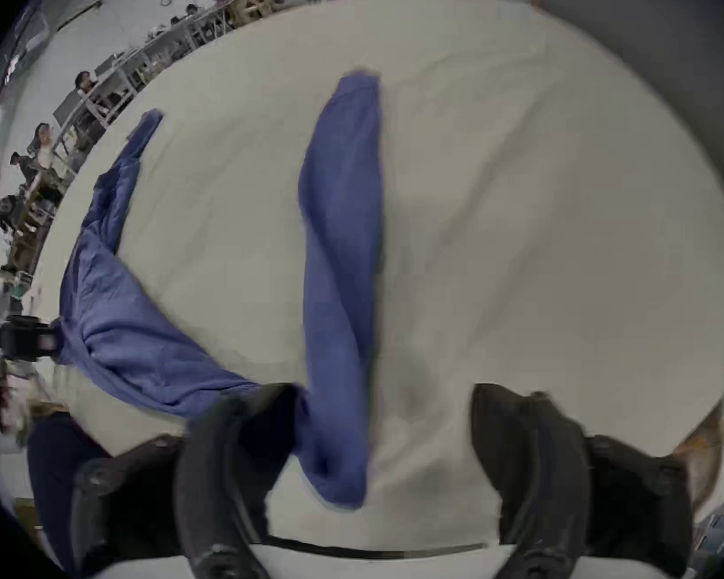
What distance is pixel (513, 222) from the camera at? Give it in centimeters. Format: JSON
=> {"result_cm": 15.1}
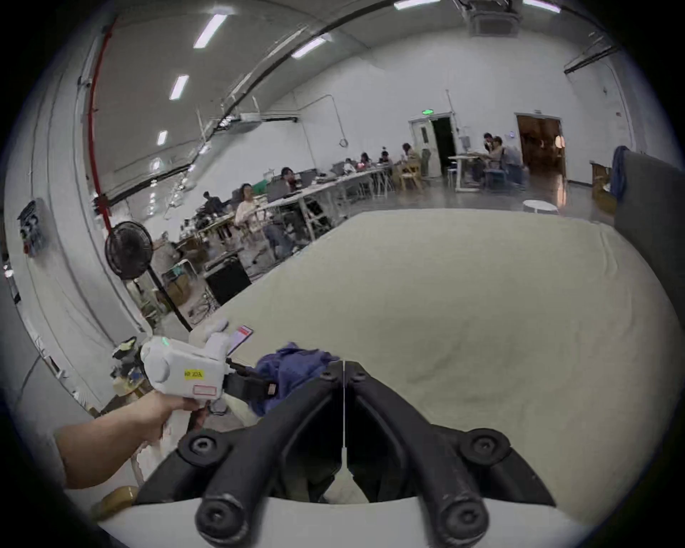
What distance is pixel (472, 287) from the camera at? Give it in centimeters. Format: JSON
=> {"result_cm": 51.7}
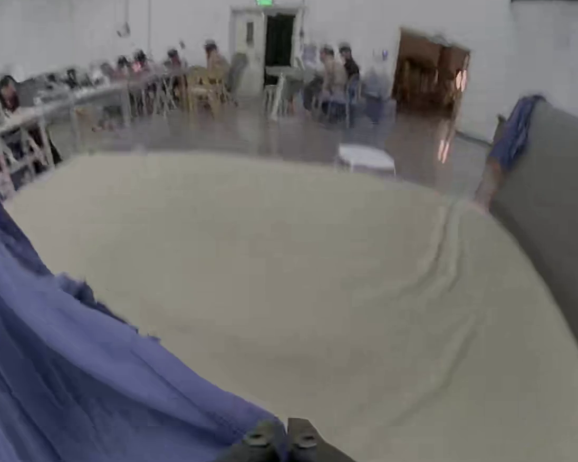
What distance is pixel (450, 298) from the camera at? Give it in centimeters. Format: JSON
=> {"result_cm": 59.3}
